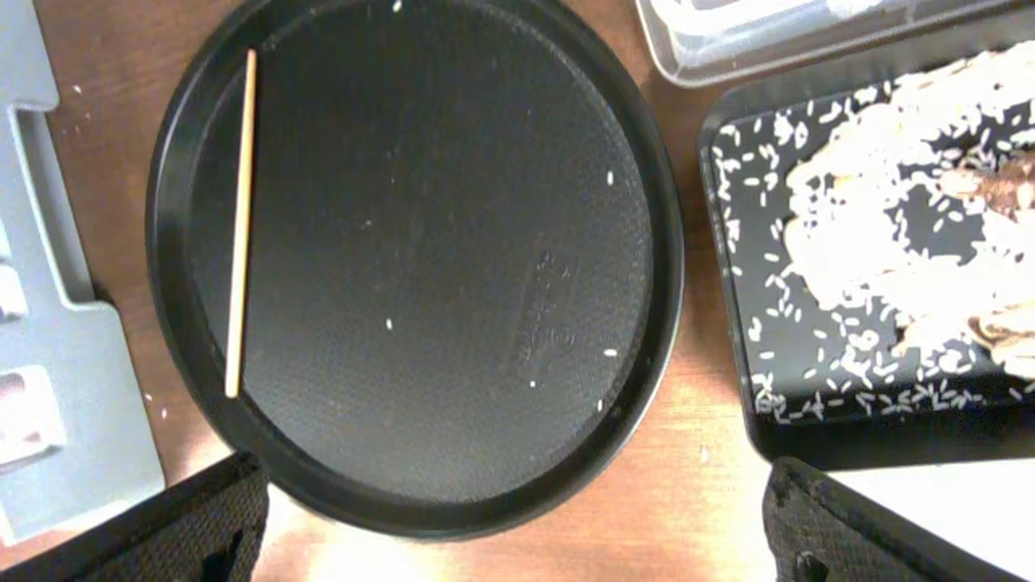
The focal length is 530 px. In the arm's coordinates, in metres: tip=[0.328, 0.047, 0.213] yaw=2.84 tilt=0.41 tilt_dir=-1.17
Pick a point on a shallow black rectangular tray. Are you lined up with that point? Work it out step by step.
Shallow black rectangular tray: at (979, 430)
Where the gripper would land: (615, 308)
Offset right in the picture ≈ 0.174 m
Offset up in the picture ≈ -0.050 m
Picture right, in the arm's axes = (cos(yaw), sin(yaw)) = (cos(2.84), sin(2.84)) = (-0.955, 0.297)
Picture up, in the arm's axes = (-sin(yaw), cos(yaw)) = (-0.297, -0.955)
Move = offset right · picture right + offset up · picture up = 0.174 · (-0.955, 0.297) + (-0.050) · (-0.297, -0.955) = (-0.151, 0.099) m
New position = tip + move = (0.328, 0.047) + (-0.151, 0.099) = (0.177, 0.146) m
Length of the move = √((-0.151)² + 0.099²) = 0.181 m
Lined up (within 0.02 m)? 0.181 ≥ 0.02, so no
